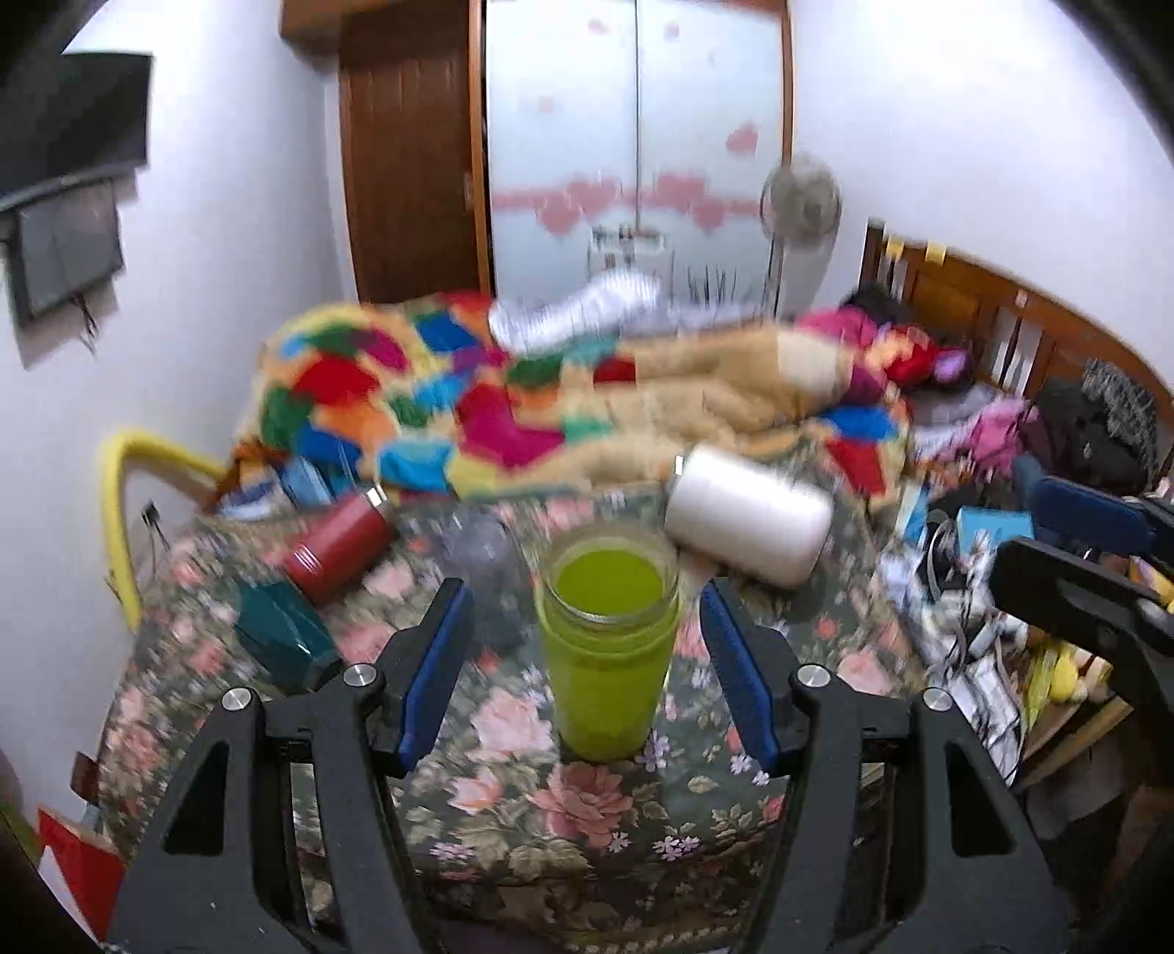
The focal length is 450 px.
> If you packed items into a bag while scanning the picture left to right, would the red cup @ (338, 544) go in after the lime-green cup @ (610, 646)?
no
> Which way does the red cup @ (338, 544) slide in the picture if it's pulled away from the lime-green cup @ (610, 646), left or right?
left
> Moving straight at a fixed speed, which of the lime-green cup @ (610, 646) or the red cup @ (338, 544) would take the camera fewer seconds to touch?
the lime-green cup
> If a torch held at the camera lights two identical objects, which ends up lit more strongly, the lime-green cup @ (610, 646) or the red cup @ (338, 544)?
the lime-green cup
